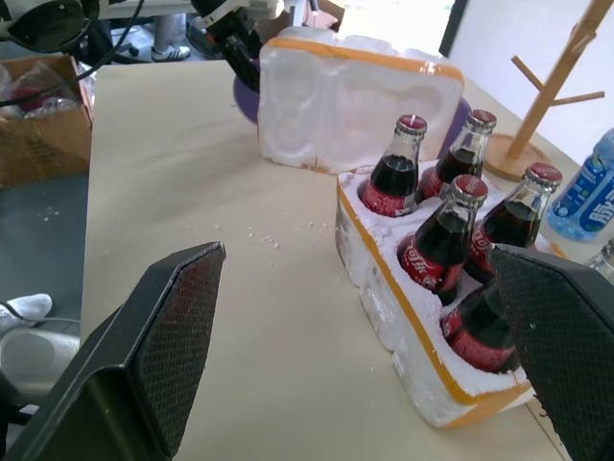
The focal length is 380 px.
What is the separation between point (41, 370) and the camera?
47.1cm

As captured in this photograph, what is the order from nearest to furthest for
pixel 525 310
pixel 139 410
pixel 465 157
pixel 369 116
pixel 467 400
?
pixel 139 410 < pixel 525 310 < pixel 467 400 < pixel 465 157 < pixel 369 116

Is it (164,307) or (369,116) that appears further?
(369,116)

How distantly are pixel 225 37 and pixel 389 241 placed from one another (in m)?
0.337

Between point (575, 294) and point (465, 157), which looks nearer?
point (575, 294)

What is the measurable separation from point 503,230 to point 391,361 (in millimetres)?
163

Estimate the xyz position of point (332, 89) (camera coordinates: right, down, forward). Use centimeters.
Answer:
(3.8, -17.8, 48.1)

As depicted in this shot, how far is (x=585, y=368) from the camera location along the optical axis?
6.5 cm

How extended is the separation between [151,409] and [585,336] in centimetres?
7.4

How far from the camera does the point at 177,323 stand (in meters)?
0.070

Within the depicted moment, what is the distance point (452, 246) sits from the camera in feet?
0.981

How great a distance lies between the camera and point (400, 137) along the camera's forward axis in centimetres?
34.3

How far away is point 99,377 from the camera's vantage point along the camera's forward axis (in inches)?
2.15

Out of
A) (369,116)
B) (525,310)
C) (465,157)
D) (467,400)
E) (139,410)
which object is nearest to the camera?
(139,410)

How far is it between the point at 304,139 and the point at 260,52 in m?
0.128

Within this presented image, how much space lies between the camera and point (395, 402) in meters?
0.345

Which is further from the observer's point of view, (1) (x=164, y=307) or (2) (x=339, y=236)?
(2) (x=339, y=236)

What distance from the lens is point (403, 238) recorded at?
1.156 feet

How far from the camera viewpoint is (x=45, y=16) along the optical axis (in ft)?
1.146

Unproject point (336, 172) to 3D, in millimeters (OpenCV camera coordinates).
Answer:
(51, -86, 570)

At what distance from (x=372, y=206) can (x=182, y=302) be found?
0.322 m

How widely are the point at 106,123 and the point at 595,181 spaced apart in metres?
0.731

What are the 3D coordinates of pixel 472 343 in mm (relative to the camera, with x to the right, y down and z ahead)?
(122, 82, 270)
